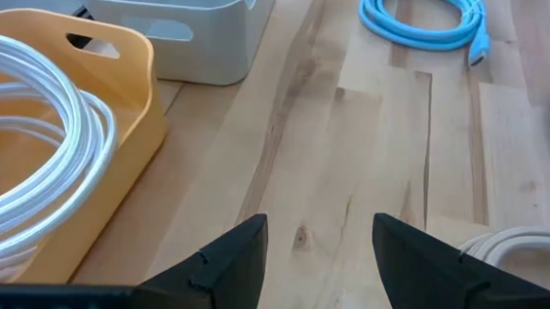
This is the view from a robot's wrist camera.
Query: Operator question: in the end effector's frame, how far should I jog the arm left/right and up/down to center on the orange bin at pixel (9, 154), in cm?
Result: Left 24.3 cm, then down 2.1 cm.
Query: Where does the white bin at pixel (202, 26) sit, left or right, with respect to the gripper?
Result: Left.
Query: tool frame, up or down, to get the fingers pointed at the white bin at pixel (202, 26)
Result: Up.
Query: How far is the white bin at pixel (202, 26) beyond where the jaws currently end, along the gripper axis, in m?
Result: About 0.187 m.
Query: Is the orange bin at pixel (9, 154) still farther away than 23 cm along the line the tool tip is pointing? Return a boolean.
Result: False
